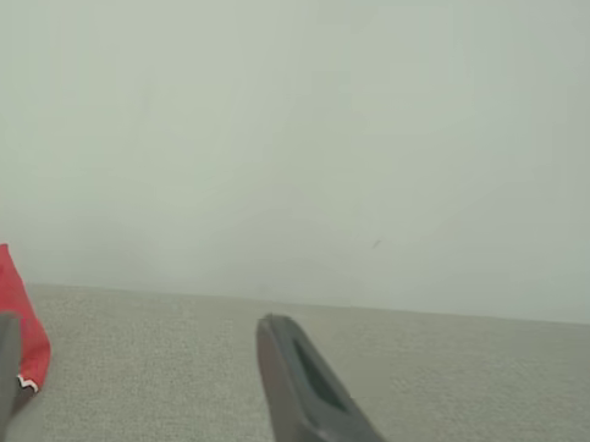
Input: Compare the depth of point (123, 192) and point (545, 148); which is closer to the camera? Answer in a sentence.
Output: Weighing point (123, 192) against point (545, 148) for camera distance, the nearer is point (123, 192).
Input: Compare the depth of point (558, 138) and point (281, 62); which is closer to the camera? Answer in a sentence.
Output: Weighing point (558, 138) against point (281, 62) for camera distance, the nearer is point (281, 62).
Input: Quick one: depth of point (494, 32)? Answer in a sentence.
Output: Point (494, 32) appears at a camera distance of 65.8 cm.
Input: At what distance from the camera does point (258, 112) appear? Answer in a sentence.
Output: The distance between the lens and point (258, 112) is 62.0 cm.
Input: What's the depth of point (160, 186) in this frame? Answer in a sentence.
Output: As far as I can tell, point (160, 186) is 61.6 cm from the camera.
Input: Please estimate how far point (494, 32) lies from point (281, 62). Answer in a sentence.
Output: The segment joining point (494, 32) and point (281, 62) has a length of 20.1 cm.
